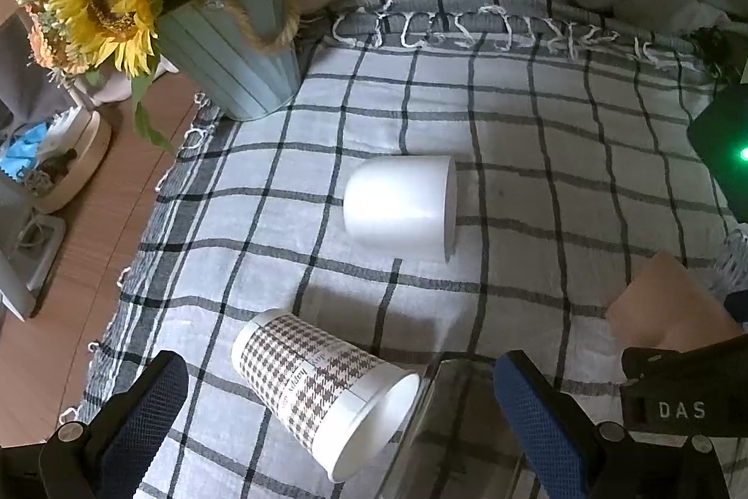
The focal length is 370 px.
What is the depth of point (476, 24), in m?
0.331
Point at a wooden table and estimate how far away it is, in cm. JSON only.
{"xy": [60, 309], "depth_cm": 34.1}
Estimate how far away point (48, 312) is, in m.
0.346
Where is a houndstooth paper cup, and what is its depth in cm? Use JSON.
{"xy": [327, 388], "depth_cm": 16.9}
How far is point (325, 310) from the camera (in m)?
0.256
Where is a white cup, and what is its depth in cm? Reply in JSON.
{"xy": [403, 206], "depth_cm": 21.1}
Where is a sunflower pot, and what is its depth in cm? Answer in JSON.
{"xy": [230, 48], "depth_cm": 28.0}
